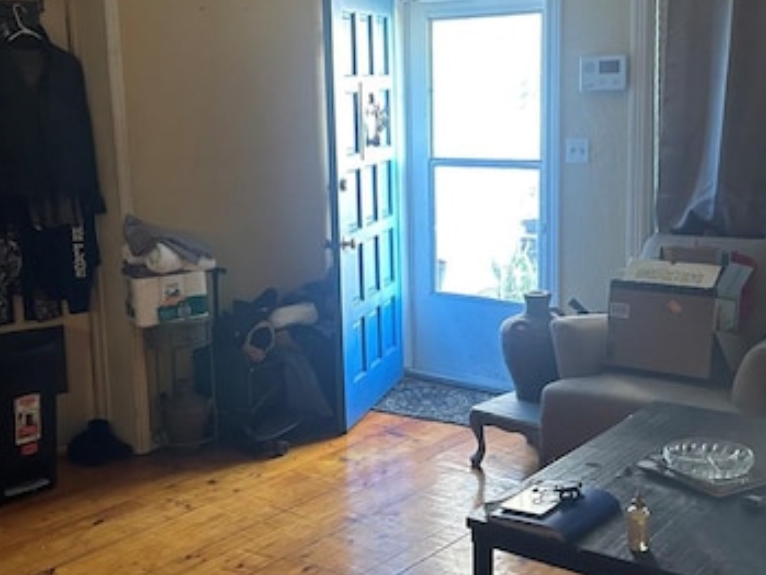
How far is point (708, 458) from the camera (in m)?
2.617
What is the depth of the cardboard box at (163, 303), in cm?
405.5
